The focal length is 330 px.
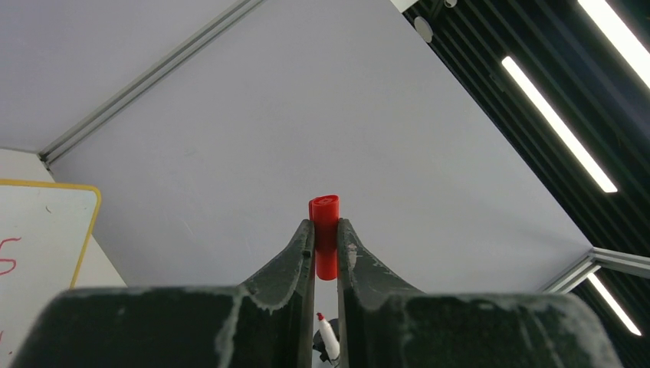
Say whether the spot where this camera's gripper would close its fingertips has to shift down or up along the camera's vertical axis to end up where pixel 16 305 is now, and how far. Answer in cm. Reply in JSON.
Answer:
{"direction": "down", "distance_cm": 12.4}

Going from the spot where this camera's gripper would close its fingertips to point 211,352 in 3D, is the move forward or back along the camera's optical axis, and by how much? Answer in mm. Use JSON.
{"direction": "back", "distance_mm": 119}

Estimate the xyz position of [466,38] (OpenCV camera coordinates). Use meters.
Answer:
(1.028, -1.108, 2.484)

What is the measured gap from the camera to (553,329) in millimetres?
31

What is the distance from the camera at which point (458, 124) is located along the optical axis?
0.819 meters

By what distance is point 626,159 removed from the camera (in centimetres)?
198.6

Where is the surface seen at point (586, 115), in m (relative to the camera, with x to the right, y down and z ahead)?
(1.588, -0.433, 2.028)

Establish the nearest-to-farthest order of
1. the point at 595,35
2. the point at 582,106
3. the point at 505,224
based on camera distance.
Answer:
1. the point at 505,224
2. the point at 595,35
3. the point at 582,106

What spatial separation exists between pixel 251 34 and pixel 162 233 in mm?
557

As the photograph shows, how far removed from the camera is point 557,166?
2535mm

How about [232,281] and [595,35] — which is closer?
[232,281]

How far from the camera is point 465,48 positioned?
2.562 meters

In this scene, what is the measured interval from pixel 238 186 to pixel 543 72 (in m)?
2.152

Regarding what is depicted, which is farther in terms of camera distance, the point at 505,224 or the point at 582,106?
the point at 582,106

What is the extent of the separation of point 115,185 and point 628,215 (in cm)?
296.5

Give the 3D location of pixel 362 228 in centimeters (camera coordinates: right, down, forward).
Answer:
(7.9, 10.7, 81.8)

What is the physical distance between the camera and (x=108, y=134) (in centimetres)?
85.3

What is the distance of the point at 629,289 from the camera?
2.948 metres

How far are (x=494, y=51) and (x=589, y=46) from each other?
65.6cm

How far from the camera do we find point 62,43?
62.8 centimetres

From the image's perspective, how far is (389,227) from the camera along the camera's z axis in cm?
81.5

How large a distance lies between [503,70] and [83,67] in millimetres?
2509

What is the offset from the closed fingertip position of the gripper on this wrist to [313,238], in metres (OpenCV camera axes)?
(-0.004, 0.001, -0.028)

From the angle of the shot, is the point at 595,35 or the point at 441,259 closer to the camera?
the point at 441,259

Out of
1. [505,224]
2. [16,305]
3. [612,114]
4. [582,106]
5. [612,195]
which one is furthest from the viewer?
[612,195]

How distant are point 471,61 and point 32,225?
2.840m

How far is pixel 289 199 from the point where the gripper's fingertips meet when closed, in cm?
68.7
